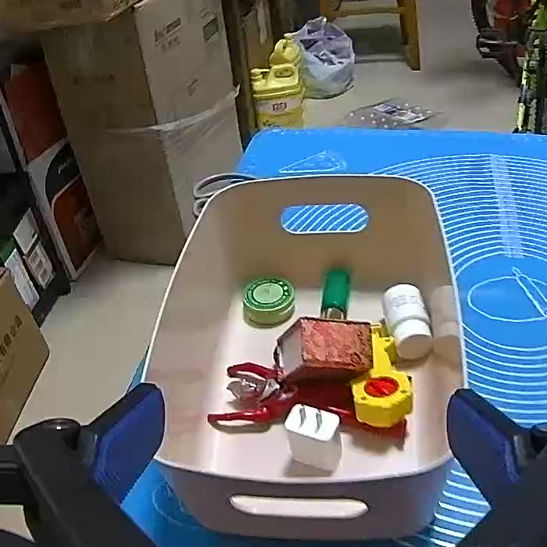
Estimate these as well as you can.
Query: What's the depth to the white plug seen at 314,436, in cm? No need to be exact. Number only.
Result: 40
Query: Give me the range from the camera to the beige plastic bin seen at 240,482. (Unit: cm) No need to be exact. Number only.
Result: 31
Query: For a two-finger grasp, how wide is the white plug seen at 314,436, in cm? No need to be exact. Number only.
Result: 4
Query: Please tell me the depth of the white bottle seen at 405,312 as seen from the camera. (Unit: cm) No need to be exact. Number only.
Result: 49
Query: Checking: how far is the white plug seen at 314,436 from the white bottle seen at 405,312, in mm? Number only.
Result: 147
